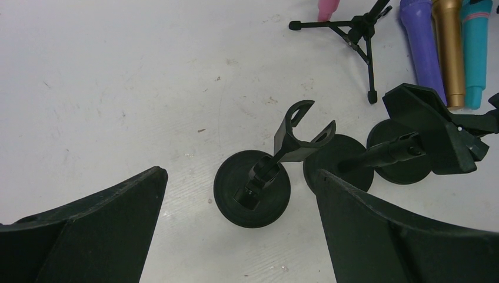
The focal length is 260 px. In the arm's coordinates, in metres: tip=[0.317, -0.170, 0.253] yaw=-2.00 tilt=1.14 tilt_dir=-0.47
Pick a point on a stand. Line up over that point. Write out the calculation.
Stand: pixel (361, 25)
Spot straight below the gripper: (231, 196)
Error right in the image: about 0.195 m
Error up in the image: about 0.260 m
Image right, in the arm's axes = (cos(yaw), sin(yaw)) = (cos(-2.00), sin(-2.00)) = (-0.416, -0.909)
Image up, in the arm's axes = (-sin(yaw), cos(yaw)) = (0.909, -0.416)
Move = error right * image right + error up * image up = 0.195 * (-0.416, -0.909) + 0.260 * (0.909, -0.416) = (0.155, -0.285) m
Target = tip + move = (0.317, -0.170) + (0.155, -0.285) = (0.472, -0.455) m
Distance to move = sqrt(0.155^2 + (-0.285)^2) = 0.324 m
Lined up to begin with (within 0.02 m)? 0.324 >= 0.02, so no
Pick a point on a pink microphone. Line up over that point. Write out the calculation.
Pink microphone: pixel (326, 13)
Spot straight below the gripper: (231, 196)
Error right in the image: about 0.147 m
Error up in the image: about 0.291 m
Image right, in the arm's axes = (cos(yaw), sin(yaw)) = (cos(-2.00), sin(-2.00)) = (-0.416, -0.909)
Image up, in the arm's axes = (-sin(yaw), cos(yaw)) = (0.909, -0.416)
Move = error right * image right + error up * image up = 0.147 * (-0.416, -0.909) + 0.291 * (0.909, -0.416) = (0.203, -0.255) m
Target = tip + move = (0.317, -0.170) + (0.203, -0.255) = (0.520, -0.425) m
Distance to move = sqrt(0.203^2 + (-0.255)^2) = 0.326 m
Lined up to begin with (within 0.02 m)? 0.326 >= 0.02, so no
